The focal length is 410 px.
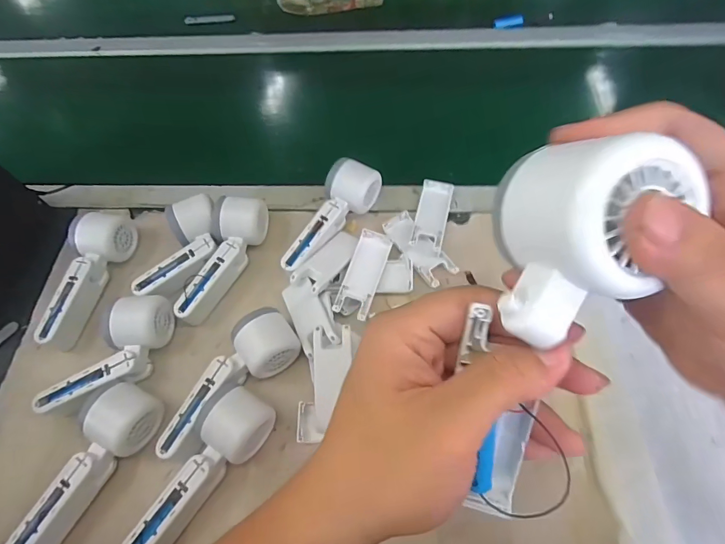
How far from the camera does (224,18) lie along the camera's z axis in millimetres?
759

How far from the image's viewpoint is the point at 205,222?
496mm

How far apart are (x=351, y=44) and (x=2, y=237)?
0.60 meters

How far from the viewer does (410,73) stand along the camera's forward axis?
73.4cm

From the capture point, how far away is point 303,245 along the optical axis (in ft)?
1.57

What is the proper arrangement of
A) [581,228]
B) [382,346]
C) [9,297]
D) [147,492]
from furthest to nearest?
[9,297] → [147,492] → [382,346] → [581,228]

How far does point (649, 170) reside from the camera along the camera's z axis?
0.14m

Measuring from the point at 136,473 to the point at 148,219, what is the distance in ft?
1.01

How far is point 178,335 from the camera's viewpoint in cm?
47.2

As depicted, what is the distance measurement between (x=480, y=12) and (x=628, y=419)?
1.04 m

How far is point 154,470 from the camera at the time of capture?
40.4cm

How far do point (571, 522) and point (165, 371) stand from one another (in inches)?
16.88

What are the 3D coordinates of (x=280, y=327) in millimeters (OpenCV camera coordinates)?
(-86, 58, 431)

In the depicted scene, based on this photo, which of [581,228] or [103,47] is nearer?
[581,228]

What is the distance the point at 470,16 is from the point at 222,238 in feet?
3.11

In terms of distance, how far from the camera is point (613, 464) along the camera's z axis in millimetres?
381

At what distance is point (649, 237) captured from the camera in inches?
4.98

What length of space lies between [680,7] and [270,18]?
3.098 feet

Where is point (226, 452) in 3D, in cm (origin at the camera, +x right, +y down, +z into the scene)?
(-12.2, 16.2, 36.8)

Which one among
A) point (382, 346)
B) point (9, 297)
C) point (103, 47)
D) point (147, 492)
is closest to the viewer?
point (382, 346)

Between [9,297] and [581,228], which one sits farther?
[9,297]

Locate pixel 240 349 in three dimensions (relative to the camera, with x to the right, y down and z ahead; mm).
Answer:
(-125, 80, 419)

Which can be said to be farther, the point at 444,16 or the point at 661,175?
the point at 444,16
